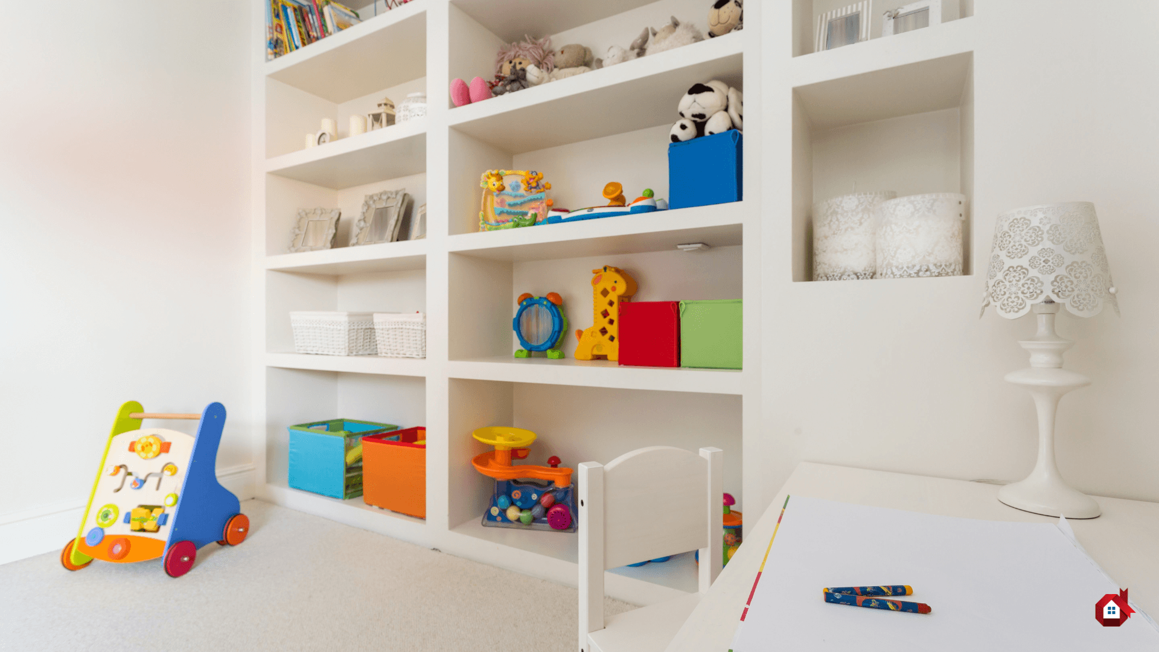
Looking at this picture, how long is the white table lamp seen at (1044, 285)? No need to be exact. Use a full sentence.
End to end, the white table lamp seen at (1044, 285) spans about 0.5 m.
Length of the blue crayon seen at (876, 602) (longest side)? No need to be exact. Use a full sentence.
End to end, the blue crayon seen at (876, 602) spans about 0.1 m.
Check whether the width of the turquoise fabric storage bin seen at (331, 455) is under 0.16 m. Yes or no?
no
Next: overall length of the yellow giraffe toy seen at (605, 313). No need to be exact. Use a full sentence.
Based on the photo, the length of the yellow giraffe toy seen at (605, 313) is estimated at 0.3 m.
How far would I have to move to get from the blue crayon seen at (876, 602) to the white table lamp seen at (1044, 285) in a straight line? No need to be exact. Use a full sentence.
The segment joining the blue crayon seen at (876, 602) and the white table lamp seen at (1044, 285) has a length of 0.6 m.
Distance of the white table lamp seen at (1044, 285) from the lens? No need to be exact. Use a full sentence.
In camera coordinates, the white table lamp seen at (1044, 285) has a depth of 1.0 m.
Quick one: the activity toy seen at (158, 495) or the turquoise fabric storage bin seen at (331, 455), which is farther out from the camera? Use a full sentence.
Of the two, the turquoise fabric storage bin seen at (331, 455) and the activity toy seen at (158, 495), the farther is the turquoise fabric storage bin.
